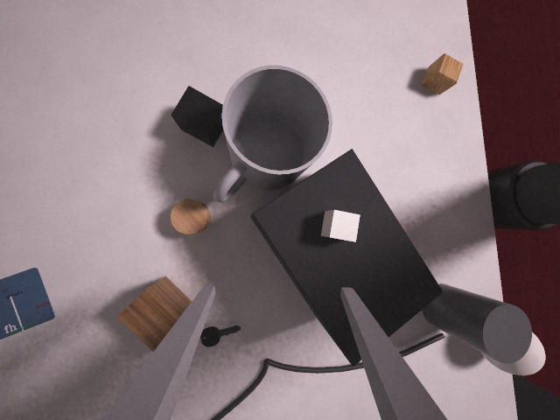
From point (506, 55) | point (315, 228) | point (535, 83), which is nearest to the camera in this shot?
point (315, 228)

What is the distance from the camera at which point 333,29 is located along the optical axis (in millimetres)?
289

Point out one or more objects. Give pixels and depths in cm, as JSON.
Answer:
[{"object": "key", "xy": [216, 334], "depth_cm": 24.7}, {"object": "box", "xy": [346, 263], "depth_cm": 18.0}, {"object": "block", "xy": [340, 225], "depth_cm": 16.1}, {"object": "cylinder", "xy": [190, 216], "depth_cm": 22.9}, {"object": "mug", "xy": [272, 129], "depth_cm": 26.7}]

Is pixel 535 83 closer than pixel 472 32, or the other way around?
pixel 535 83

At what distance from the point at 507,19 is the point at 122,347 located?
0.895 meters

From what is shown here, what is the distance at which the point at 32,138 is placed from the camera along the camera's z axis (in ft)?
0.771

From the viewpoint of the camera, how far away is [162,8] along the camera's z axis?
261 millimetres

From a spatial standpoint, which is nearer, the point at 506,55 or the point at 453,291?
the point at 453,291

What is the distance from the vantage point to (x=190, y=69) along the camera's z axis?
0.261m

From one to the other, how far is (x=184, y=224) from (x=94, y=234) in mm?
98

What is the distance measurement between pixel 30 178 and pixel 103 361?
0.197 meters

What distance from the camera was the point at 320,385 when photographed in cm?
26.3

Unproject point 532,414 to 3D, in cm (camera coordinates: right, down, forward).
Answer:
(121.8, 98.6, 112.4)

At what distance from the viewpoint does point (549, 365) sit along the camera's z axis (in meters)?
0.477

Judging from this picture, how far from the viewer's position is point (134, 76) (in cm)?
25.2

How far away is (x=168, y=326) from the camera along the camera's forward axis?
0.202 metres

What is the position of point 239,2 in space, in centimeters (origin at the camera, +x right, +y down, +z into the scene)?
(-4.8, -24.4, 27.4)

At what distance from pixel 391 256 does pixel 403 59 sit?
0.268 m
